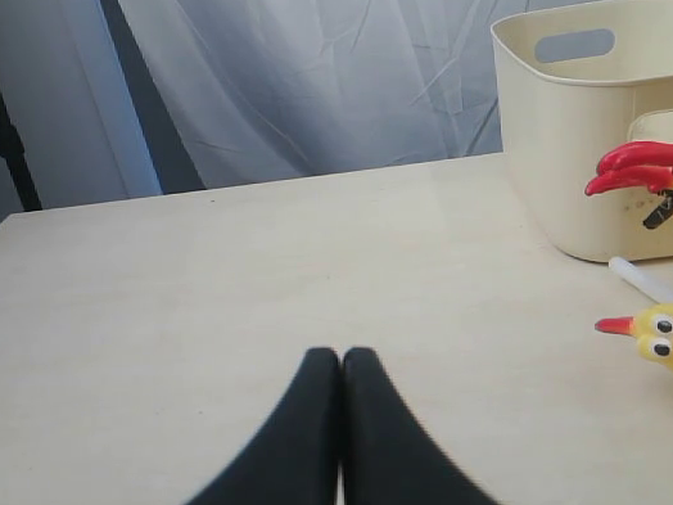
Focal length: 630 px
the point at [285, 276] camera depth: 52.5 cm
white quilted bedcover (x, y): can't see any white quilted bedcover
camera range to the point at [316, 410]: 9.2 cm
